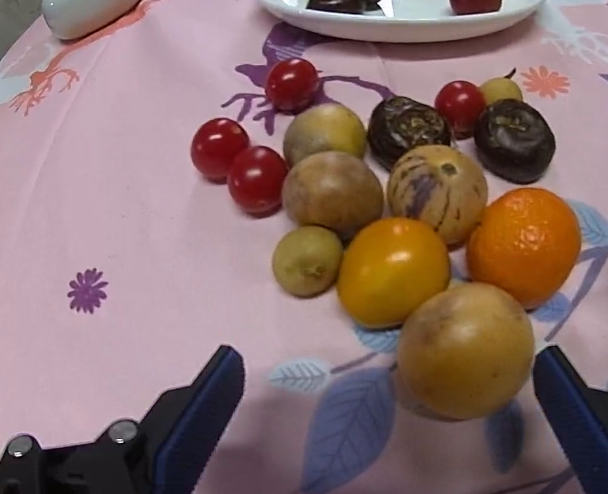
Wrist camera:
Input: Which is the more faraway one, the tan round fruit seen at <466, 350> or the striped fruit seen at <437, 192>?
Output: The striped fruit is the more distant one.
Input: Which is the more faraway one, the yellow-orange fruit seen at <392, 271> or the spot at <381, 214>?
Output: The spot at <381, 214> is the more distant one.
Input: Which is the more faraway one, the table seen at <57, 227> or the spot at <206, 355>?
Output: The table seen at <57, 227> is the more distant one.
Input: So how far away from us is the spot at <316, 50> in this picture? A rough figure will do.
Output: Close to 26 cm.
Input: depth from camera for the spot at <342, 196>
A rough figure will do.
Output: Its depth is about 15 cm.
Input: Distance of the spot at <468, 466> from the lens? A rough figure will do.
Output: It's about 12 cm away.
